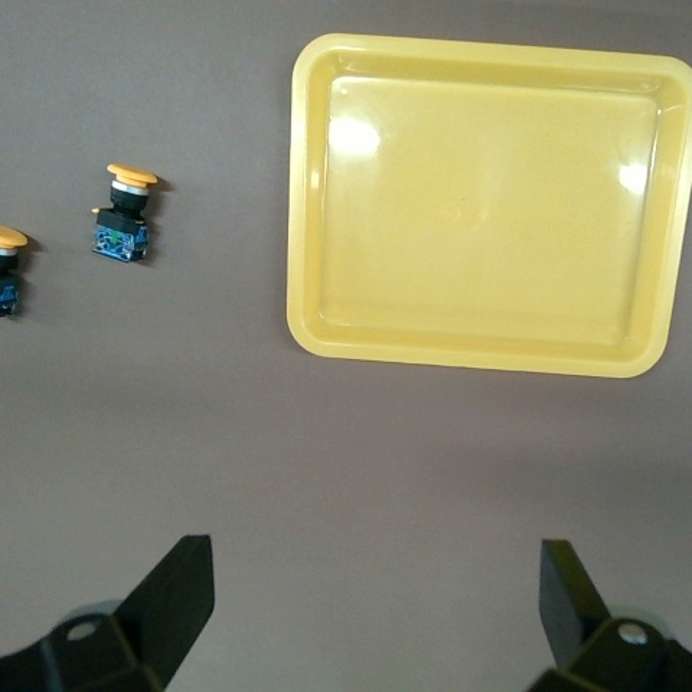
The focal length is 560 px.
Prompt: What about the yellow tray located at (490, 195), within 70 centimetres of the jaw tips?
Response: yes

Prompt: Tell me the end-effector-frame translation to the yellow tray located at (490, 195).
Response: right: 7.7 centimetres, up: 15.5 centimetres, forward: 34.6 centimetres

